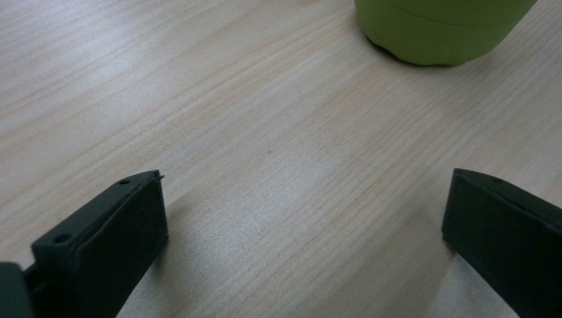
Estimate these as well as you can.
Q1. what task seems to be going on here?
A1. maybe reaching toward the green object

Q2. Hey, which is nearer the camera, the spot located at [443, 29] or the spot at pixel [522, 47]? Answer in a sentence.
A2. That would be the spot located at [443, 29].

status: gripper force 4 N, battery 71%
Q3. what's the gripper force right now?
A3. 4 N

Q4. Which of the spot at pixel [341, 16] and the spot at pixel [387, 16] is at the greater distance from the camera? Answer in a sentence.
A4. It's the spot at pixel [341, 16].

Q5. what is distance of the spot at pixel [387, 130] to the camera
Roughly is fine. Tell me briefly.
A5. 0.12 metres.

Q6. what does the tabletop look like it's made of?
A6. wood or wood laminate

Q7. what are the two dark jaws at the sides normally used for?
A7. gripping and picking things up

